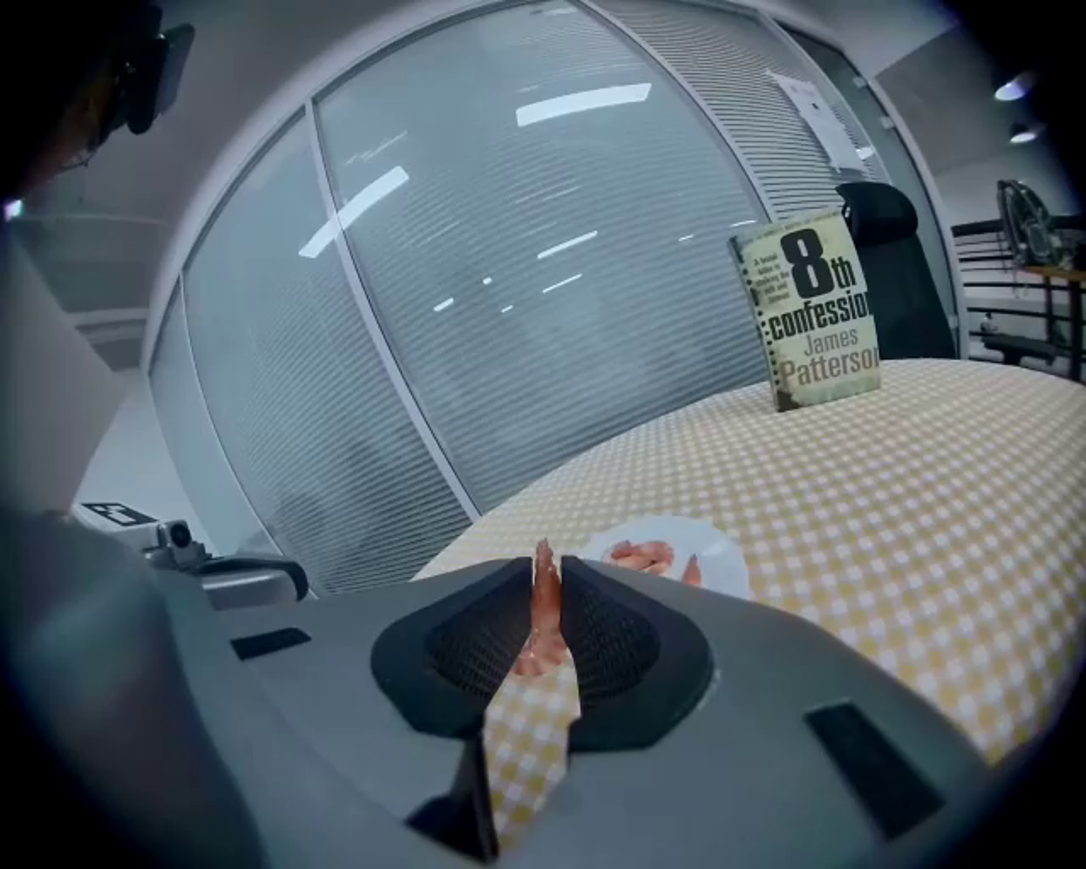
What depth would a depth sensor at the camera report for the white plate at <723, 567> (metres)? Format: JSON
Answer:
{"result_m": 0.155}
